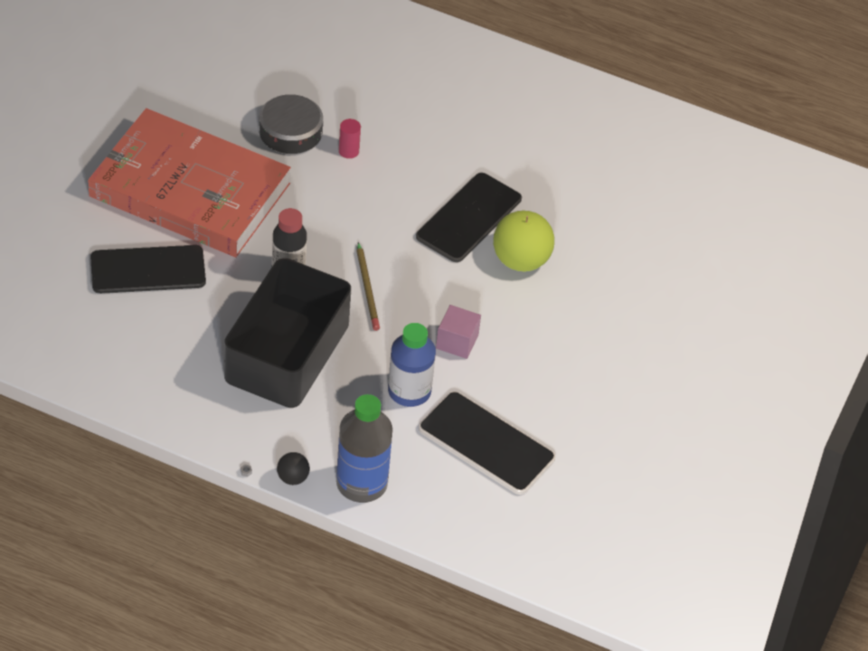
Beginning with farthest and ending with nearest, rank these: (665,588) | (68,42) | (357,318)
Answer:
1. (68,42)
2. (357,318)
3. (665,588)

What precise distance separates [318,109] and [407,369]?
483 millimetres

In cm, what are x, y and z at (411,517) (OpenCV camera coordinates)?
(-2.6, 22.9, 312.7)

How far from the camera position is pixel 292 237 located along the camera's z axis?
3285 mm

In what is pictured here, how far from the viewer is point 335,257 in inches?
133.11

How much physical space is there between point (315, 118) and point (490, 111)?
24.8 centimetres

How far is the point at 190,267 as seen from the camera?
3343mm

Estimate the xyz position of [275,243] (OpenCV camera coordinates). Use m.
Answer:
(-0.199, -0.103, 3.301)

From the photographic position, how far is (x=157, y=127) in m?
3.463

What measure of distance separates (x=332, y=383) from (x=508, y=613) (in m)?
0.703

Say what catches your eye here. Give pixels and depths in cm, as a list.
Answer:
- phone (468, 217): 342.9 cm
- ball (293, 468): 311.7 cm

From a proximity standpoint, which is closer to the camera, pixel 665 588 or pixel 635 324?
pixel 665 588

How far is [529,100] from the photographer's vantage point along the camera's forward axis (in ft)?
11.762

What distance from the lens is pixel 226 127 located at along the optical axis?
351.4 cm

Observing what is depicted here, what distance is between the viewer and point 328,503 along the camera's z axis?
313.2 cm

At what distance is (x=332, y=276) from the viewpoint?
326.8cm

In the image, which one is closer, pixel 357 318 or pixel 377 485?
pixel 377 485

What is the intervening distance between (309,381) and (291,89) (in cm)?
52.0
